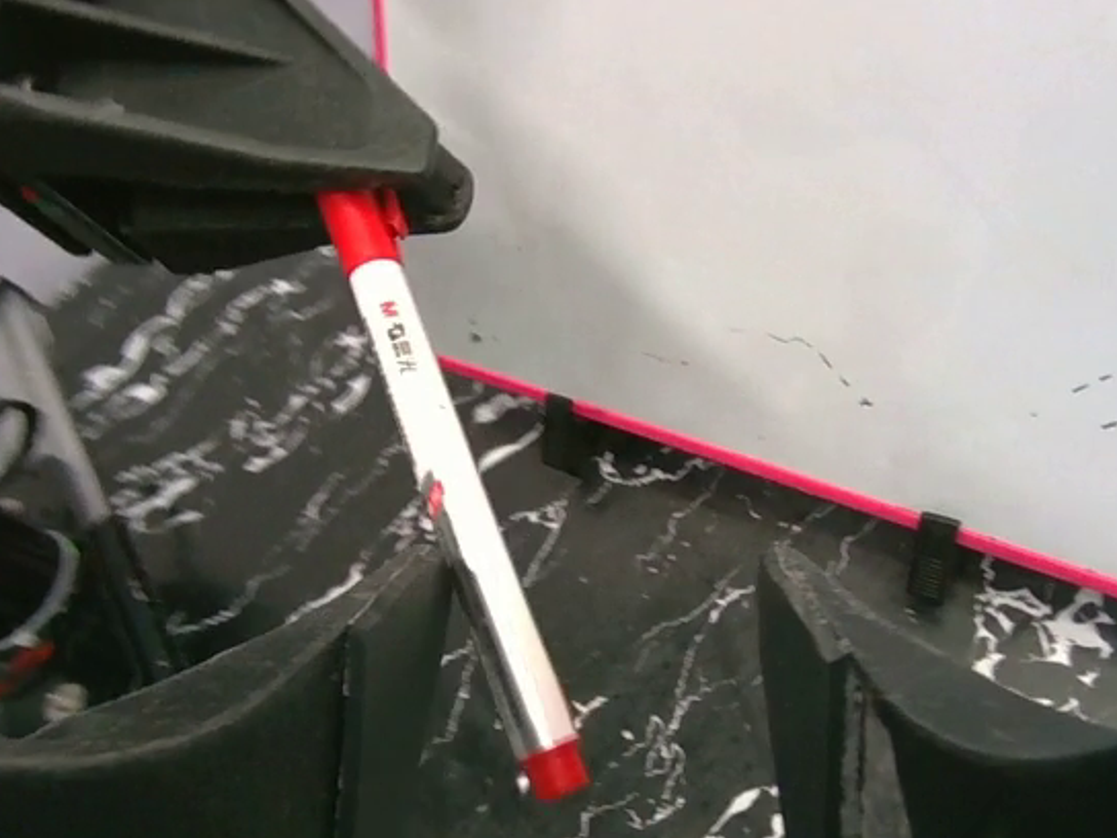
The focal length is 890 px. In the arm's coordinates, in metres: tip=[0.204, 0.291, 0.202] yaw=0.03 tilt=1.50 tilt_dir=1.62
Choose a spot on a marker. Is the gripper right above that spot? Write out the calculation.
Marker: pixel (440, 475)
Spot straight below the gripper: (806, 825)
Offset right in the image ≈ -0.023 m
Offset up in the image ≈ 0.014 m
Image right, in the arm's axes = (cos(yaw), sin(yaw)) = (cos(0.03), sin(0.03)) = (1.000, 0.030)
Image up, in the arm's axes = (-sin(yaw), cos(yaw)) = (-0.030, 1.000)
Move = offset right * image right + offset up * image up = -0.023 * (1.000, 0.030) + 0.014 * (-0.030, 1.000) = (-0.023, 0.013) m
New position = tip + move = (0.204, 0.291) + (-0.023, 0.013) = (0.181, 0.304) m
Length of the move = sqrt((-0.023)^2 + 0.013^2) = 0.026 m
Lined up (within 0.02 m)? 0.026 >= 0.02, so no
